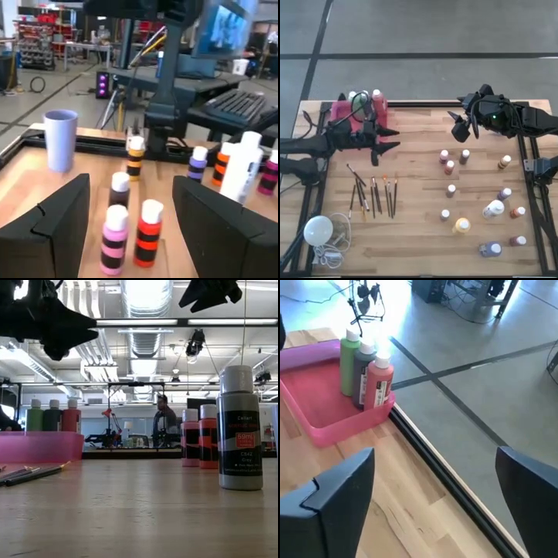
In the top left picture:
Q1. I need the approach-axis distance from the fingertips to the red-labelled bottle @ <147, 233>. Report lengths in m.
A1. 0.18 m

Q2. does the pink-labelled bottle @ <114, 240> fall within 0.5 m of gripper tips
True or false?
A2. true

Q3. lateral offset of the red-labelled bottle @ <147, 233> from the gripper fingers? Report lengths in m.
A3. 0.04 m to the right

